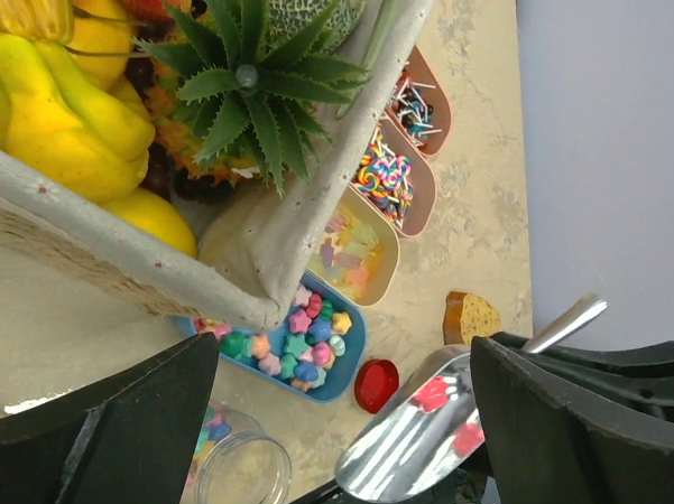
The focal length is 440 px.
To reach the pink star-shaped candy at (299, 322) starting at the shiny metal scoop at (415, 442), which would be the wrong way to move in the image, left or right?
Right

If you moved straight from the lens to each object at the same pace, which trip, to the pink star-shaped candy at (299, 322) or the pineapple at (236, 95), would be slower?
The pink star-shaped candy

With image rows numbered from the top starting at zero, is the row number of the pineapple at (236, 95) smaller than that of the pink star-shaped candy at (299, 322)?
Yes

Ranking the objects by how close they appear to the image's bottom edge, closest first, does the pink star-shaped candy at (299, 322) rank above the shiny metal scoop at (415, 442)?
No

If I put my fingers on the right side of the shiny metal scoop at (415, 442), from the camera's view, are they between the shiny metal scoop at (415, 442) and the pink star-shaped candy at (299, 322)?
No

